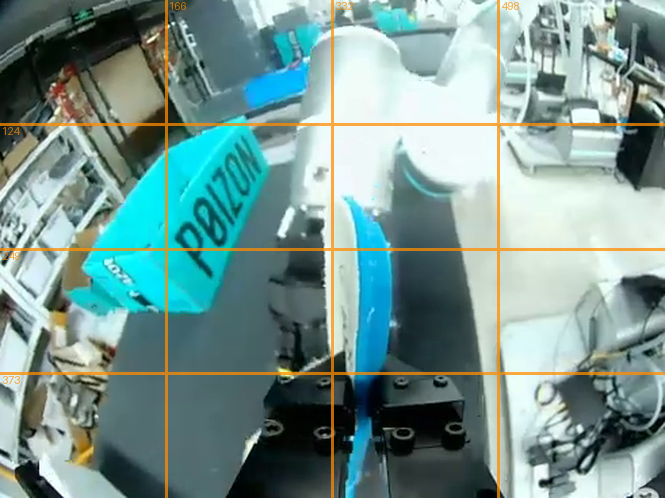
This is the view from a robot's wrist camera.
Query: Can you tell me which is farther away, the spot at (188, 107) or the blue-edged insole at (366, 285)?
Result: the spot at (188, 107)
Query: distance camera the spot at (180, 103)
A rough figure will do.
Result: about 322 cm
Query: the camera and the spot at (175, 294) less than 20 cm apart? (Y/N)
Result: N
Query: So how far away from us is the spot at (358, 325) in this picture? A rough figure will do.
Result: about 9 cm
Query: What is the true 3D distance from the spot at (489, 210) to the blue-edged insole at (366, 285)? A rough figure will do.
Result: about 149 cm
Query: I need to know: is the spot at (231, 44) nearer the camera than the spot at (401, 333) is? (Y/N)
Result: N
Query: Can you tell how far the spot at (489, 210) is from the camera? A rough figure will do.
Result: about 133 cm
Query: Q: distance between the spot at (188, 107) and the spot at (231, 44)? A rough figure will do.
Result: about 261 cm
